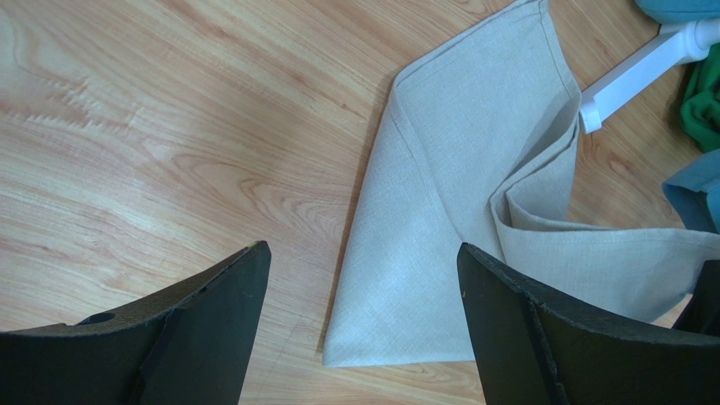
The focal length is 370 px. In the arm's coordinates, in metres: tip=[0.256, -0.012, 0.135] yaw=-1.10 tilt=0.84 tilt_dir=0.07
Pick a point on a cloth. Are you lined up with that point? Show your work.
Cloth: at (701, 102)
Going straight down, the gripper lands at: (295, 211)
Gap right in the picture ≈ 0.423 m
Gap up in the picture ≈ 0.101 m
Picture right, in the arm's axes = (cos(yaw), sin(yaw)) = (cos(-1.10), sin(-1.10)) = (0.454, -0.891)
Picture up, in the arm's axes = (-sin(yaw), cos(yaw)) = (0.891, 0.454)
Move = gap right × picture right + gap up × picture up = 0.423 × (0.454, -0.891) + 0.101 × (0.891, 0.454) = (0.282, -0.331) m
New position = tip + move = (0.256, -0.012) + (0.282, -0.331) = (0.538, -0.343) m
Distance to move = √(0.282² + (-0.331)²) = 0.435 m
Lined up (within 0.02 m)? 0.435 ≥ 0.02, so no
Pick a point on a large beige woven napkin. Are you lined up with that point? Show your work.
Large beige woven napkin: at (468, 183)
Going straight down, the gripper lands at: (295, 211)
Gap right in the picture ≈ 0.154 m
Gap up in the picture ≈ 0.017 m
Picture right, in the arm's axes = (cos(yaw), sin(yaw)) = (cos(-1.10), sin(-1.10)) = (0.454, -0.891)
Picture up, in the arm's axes = (-sin(yaw), cos(yaw)) = (0.891, 0.454)
Move = gap right × picture right + gap up × picture up = 0.154 × (0.454, -0.891) + 0.017 × (0.891, 0.454) = (0.085, -0.129) m
New position = tip + move = (0.256, -0.012) + (0.085, -0.129) = (0.341, -0.141) m
Distance to move = √(0.085² + (-0.129)²) = 0.154 m
Lined up (within 0.02 m)? 0.154 ≥ 0.02, so no
